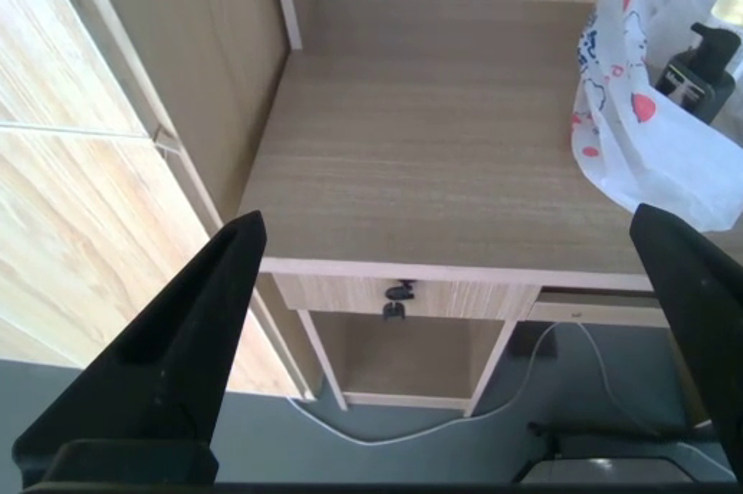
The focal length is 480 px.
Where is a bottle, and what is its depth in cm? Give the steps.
Location: (694, 84)
Edges: (682, 53), (734, 87)
Span in the image = sqrt((734 - 682)**2 + (87 - 53)**2) = 62 px
True span ~ 5.8 cm
Distance = focal length * true span / span in the image = 480 * 5.8 / 62 = 44.9 cm
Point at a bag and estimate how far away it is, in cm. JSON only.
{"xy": [679, 164], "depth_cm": 42.7}
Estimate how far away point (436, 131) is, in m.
0.545
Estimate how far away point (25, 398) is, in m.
1.102
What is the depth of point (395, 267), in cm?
44.8
